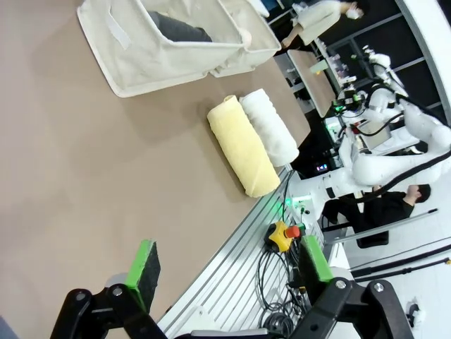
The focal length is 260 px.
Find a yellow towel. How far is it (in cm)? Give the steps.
Position in the image: (242, 145)
Edges: (219, 104), (267, 193)
Size in the image = √((267 − 219)² + (193 − 104)²) = 101 px
True size ≈ 20.9 cm
Depth = focal length × true size ÷ size in the image = 260 × 20.9 ÷ 101 = 53.8 cm
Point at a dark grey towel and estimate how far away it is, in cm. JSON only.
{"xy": [177, 31], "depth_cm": 43.5}
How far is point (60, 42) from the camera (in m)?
0.316
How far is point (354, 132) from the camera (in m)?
2.589
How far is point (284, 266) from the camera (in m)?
0.859
